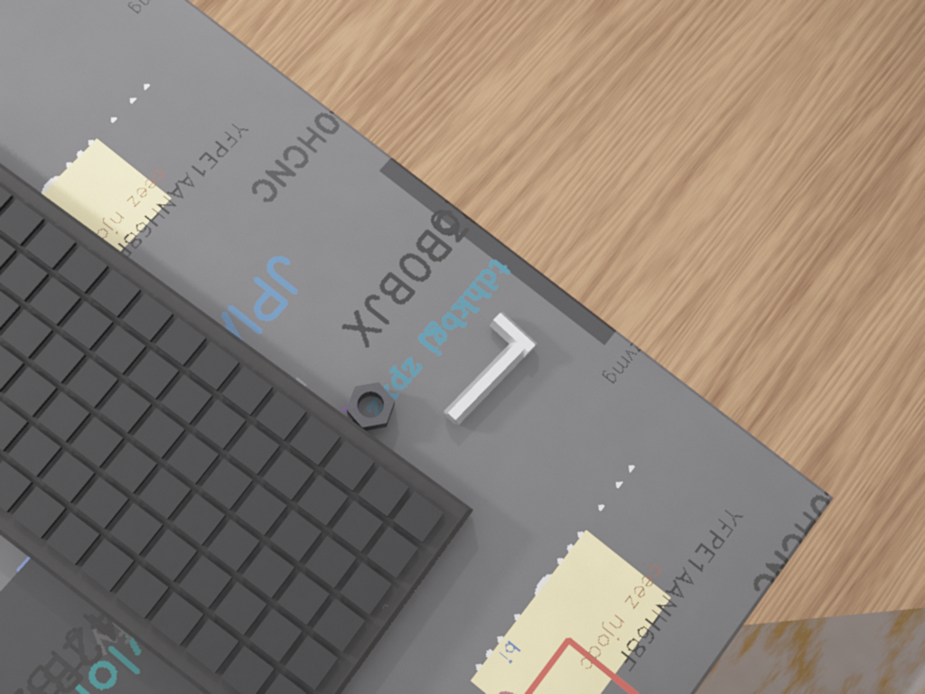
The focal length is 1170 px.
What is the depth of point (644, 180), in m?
1.60
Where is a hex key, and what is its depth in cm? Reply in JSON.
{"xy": [493, 370], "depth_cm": 54.1}
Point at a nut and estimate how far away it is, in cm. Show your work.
Location: (366, 392)
Opposite edges: (362, 428), (379, 383)
Size in pixels = sqrt((379 - 362)**2 + (428 - 383)**2) = 48 px
True size ~ 2.2 cm
Depth = focal length * true size / size in pixels = 1170 * 2.2 / 48 = 53.6 cm
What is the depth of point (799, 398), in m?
1.54
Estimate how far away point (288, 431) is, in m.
0.52
